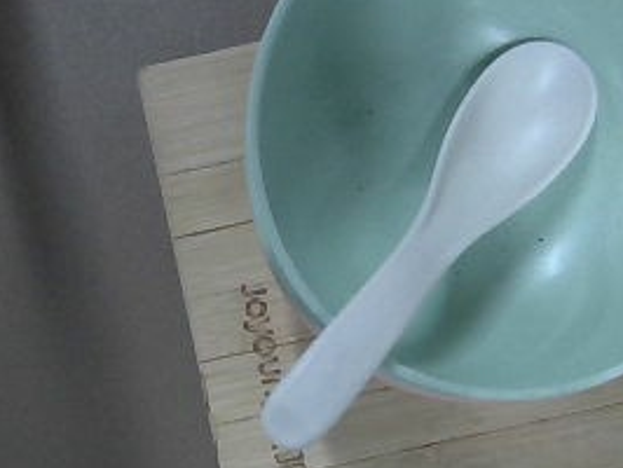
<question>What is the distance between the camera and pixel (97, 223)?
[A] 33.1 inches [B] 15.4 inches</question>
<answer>[B]</answer>
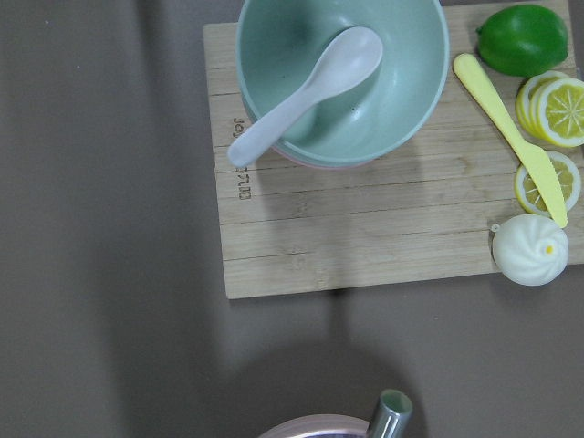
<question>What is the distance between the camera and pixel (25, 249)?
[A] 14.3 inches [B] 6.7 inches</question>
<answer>[A]</answer>
